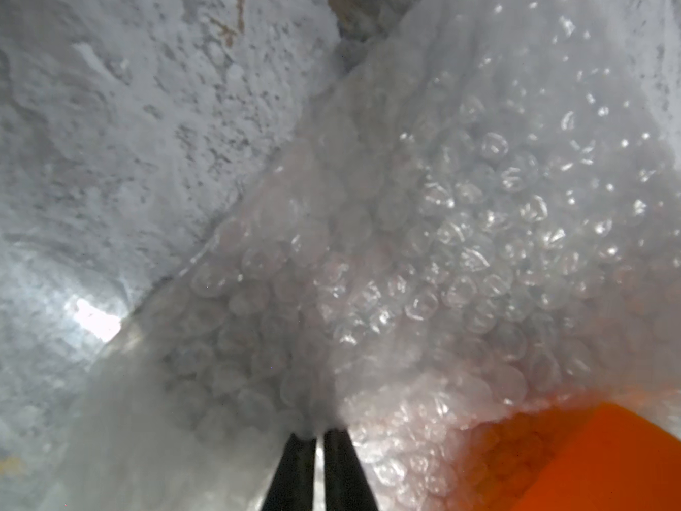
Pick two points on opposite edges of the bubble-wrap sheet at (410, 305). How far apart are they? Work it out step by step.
Actual size ~ 19.1 cm
Endpoints: (53, 487), (675, 171)
Size in pixels = sqrt((675 - 53)**2 + (487 - 171)**2) = 698 px
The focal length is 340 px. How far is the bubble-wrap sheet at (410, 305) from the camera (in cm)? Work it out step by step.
Distance = focal length * actual size / size in pixels = 340 * 19.1 / 698 = 9.3 cm
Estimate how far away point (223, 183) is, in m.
0.078
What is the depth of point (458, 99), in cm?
8.5
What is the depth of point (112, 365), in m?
0.082
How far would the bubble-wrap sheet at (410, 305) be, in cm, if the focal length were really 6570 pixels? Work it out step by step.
Distance = focal length * actual size / size in pixels = 6570 * 19.1 / 698 = 179.8 cm
